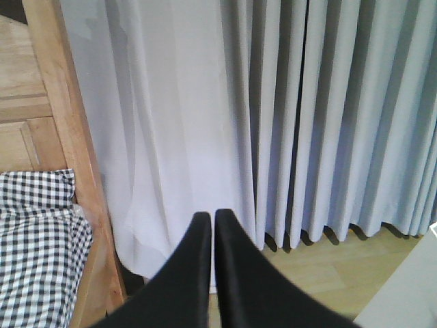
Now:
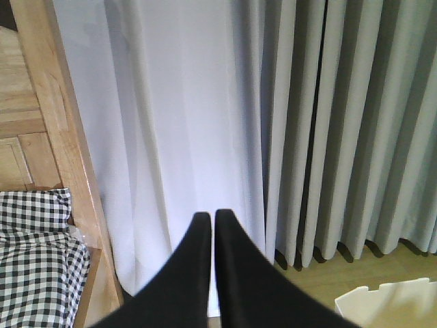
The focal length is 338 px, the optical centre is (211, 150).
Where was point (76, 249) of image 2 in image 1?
[79, 223]
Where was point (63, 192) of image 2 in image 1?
[67, 172]
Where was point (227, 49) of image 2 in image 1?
[217, 42]
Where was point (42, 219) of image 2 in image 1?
[48, 197]
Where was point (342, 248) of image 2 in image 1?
[328, 231]
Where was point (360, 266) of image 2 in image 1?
[345, 247]
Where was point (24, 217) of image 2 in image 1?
[32, 195]
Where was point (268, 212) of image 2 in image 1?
[257, 197]
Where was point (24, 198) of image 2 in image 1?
[32, 177]
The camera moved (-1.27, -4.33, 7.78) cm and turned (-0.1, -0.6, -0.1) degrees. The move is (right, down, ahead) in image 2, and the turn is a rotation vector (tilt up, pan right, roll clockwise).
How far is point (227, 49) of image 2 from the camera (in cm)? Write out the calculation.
In image 1: (217, 42)
Lens distortion: small
Corrected for the turn = (217, 42) rotated by (0.1, 0.6, 0.1) degrees = (221, 41)
Disparity in y = 41 − 49 = -8 px, too small to triangulate
Depth ≈ 82.7 cm
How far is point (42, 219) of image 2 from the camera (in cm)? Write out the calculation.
In image 1: (48, 197)
Lens distortion: small
Corrected for the turn = (48, 197) rotated by (0.1, 0.6, 0.1) degrees = (52, 196)
Disparity in y = 196 − 219 = -23 px
Pixels from centre = 196 − 150 = 46 px
Depth = (focal length × move down − pixels from centre × move ahead) ÷ disparity = (338 × (-4.33) − 46 × 7.78) ÷ (-23) = (-1463.54 − 357.88) ÷ (-23) = -1821.42 ÷ (-23) = 79.2 cm
